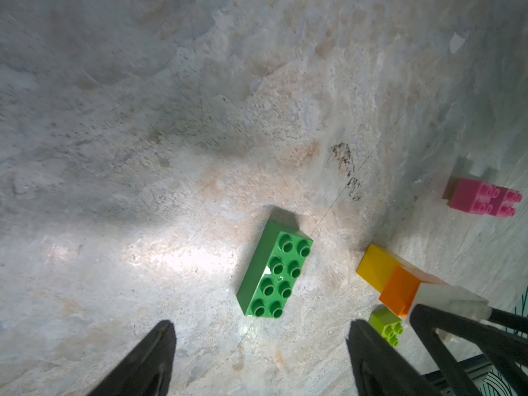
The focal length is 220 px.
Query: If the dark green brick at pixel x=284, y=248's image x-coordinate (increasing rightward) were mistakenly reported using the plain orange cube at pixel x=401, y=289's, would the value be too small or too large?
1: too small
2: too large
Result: 2
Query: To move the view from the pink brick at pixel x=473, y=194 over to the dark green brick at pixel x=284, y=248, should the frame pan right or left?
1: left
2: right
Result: 1
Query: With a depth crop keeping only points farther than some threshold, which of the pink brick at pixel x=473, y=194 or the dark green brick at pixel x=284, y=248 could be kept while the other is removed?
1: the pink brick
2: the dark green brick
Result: 1
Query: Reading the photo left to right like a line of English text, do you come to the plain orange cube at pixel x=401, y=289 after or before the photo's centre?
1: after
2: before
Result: 1
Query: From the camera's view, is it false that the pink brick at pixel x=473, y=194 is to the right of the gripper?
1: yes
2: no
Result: 2
